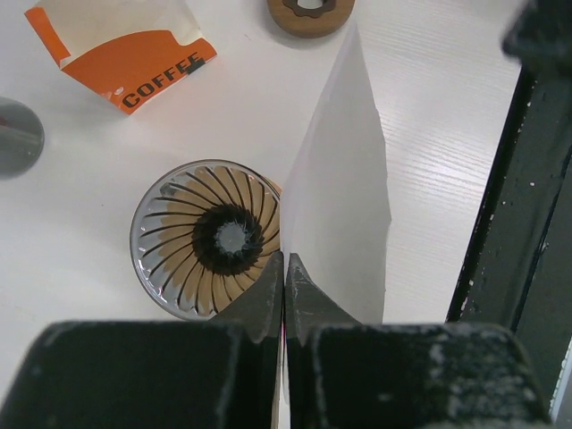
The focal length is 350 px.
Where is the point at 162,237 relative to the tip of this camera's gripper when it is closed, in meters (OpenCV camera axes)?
(-0.092, -0.003, 0.109)

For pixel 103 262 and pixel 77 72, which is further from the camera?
pixel 103 262

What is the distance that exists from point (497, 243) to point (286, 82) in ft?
0.977

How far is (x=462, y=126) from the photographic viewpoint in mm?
393

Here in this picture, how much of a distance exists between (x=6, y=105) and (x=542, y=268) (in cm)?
61.1

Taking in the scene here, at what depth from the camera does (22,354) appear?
0.394 m

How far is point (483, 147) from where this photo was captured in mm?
391

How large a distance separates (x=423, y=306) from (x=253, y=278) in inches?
8.28

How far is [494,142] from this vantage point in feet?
1.284

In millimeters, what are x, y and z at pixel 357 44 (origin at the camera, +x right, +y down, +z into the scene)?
(78, -199, 400)

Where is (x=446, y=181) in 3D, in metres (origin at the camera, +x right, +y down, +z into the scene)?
(0.176, -0.040, 0.390)

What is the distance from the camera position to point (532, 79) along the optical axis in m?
0.394

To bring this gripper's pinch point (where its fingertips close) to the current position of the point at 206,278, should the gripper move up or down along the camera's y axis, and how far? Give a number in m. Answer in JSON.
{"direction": "down", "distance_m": 0.032}

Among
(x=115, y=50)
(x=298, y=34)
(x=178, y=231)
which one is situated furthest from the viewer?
(x=298, y=34)

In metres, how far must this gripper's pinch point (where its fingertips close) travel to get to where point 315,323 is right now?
0.073

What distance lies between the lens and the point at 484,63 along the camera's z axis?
0.396 metres

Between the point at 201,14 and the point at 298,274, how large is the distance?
40.6 cm

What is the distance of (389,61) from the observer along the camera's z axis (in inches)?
15.68

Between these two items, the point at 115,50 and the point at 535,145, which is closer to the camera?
the point at 115,50

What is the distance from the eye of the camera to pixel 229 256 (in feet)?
0.959

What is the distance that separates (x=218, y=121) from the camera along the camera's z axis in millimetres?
401

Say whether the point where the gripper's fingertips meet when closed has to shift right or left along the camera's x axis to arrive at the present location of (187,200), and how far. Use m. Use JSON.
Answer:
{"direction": "left", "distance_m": 0.075}

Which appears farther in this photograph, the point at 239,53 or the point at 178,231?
the point at 239,53

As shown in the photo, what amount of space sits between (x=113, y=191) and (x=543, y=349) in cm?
50.9

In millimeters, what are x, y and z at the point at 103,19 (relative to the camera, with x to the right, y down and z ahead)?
(-157, -167, 292)

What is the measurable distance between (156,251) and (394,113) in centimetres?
29.5

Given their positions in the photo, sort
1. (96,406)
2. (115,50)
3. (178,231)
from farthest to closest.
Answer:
(115,50)
(178,231)
(96,406)
